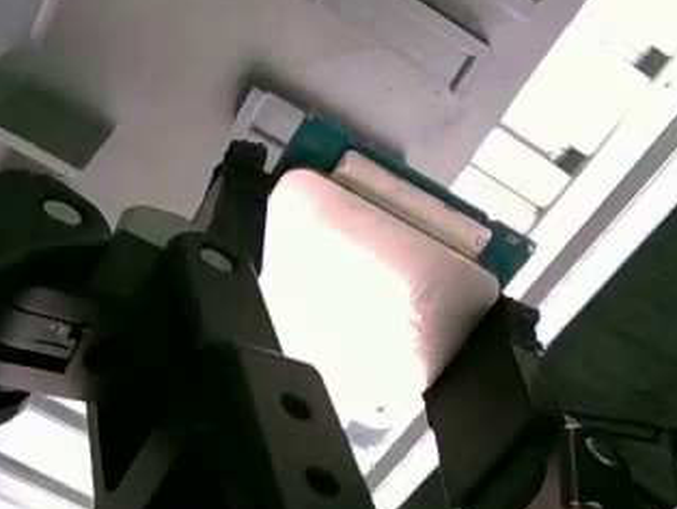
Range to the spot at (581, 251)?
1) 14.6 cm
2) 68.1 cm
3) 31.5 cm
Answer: 3
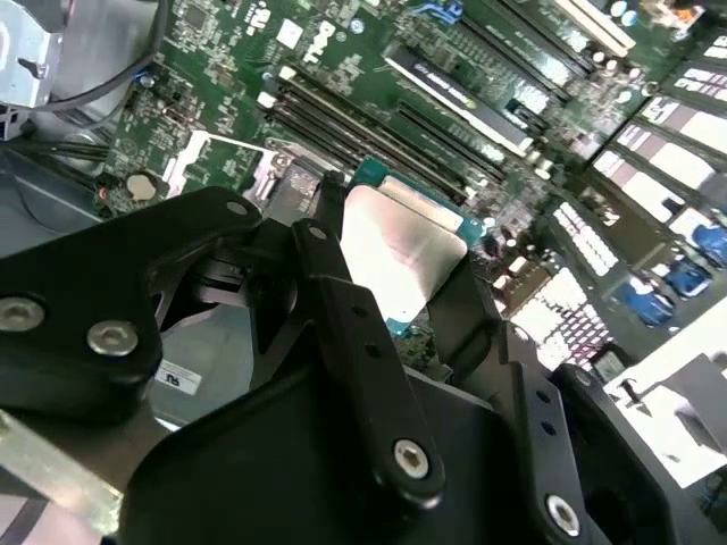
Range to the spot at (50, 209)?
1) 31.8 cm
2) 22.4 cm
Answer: 1
